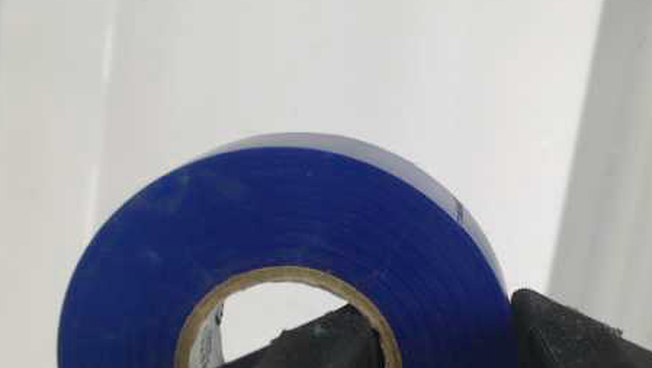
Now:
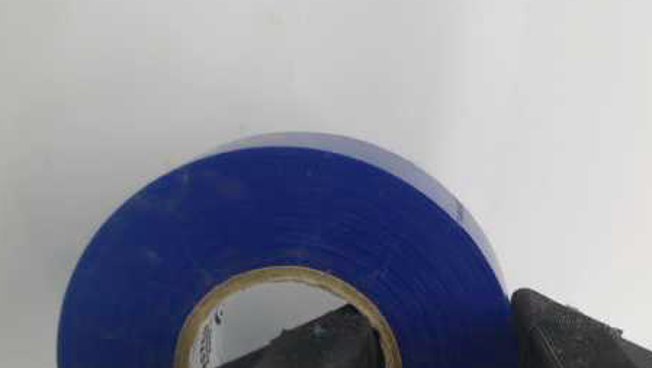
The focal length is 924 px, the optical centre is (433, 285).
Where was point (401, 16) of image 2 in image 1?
[393, 40]
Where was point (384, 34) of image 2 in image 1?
[383, 50]
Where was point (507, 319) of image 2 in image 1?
on the gripper
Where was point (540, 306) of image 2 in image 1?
on the gripper
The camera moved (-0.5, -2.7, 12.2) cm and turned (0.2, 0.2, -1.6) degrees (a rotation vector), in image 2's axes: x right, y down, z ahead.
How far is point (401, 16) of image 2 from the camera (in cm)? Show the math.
In image 1: (393, 40)
Lens distortion: small
With the camera's turn undone = (393, 40) rotated by (-0.2, -0.2, 1.6) degrees = (397, 42)
Parallax in y = 42 - 16 = 26 px
Pixels from centre = 42 - 285 = -243 px
Depth = (focal length × move down - pixels from centre × move ahead) / parallax = (924 × (-2.7) - (-243) × 12.2) / 26 = (-2494.8 - (-2964.6)) / 26 = 469.8 / 26 = 18.1 cm
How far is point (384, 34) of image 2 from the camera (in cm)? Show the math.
In image 1: (383, 50)
Lens distortion: small
With the camera's turn undone = (383, 50) rotated by (-0.2, -0.2, 1.6) degrees = (386, 52)
Parallax in y = 52 - 34 = 18 px
Pixels from centre = 52 - 285 = -233 px
Depth = (focal length × move down - pixels from centre × move ahead) / parallax = (924 × (-2.7) - (-233) × 12.2) / 18 = (-2494.8 - (-2842.6)) / 18 = 347.8 / 18 = 19.3 cm
